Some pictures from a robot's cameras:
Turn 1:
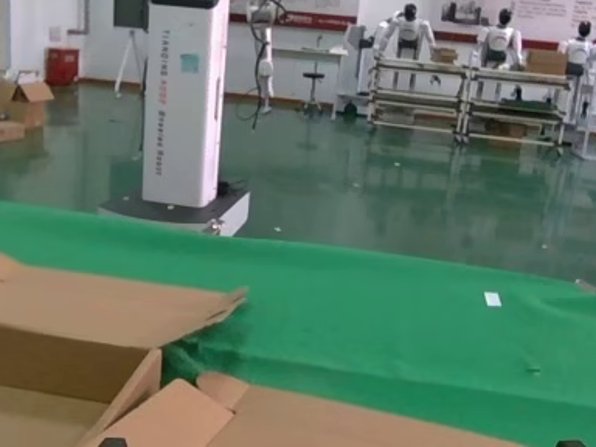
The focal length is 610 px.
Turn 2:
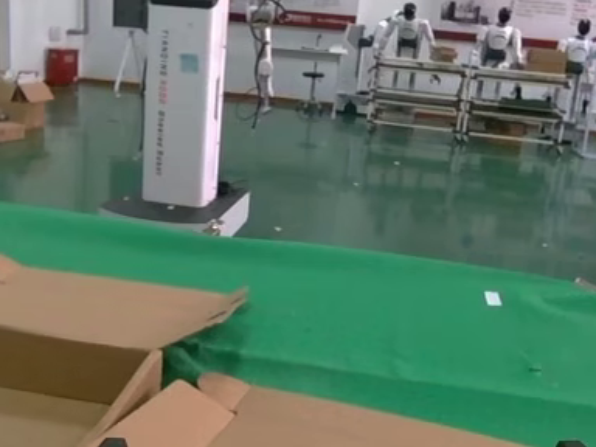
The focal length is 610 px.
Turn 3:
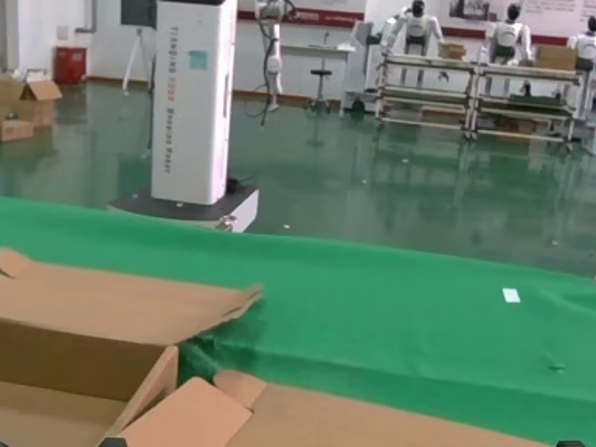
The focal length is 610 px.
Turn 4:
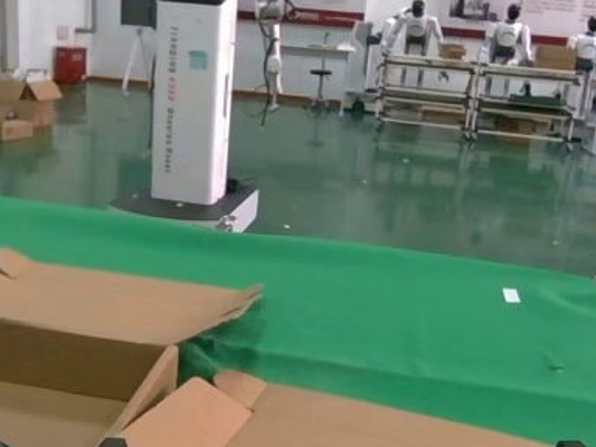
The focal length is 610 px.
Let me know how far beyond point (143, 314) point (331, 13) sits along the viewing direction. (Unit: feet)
19.3 ft

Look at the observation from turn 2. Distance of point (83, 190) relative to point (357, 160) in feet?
7.2 ft

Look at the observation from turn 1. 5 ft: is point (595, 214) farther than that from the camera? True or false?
true

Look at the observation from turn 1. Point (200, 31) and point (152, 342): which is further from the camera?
point (200, 31)

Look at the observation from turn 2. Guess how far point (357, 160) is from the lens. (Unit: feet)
16.1 ft

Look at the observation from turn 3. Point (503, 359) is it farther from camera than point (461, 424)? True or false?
true

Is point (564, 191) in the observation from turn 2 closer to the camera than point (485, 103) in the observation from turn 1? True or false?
true

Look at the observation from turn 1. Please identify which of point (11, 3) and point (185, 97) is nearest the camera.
point (185, 97)

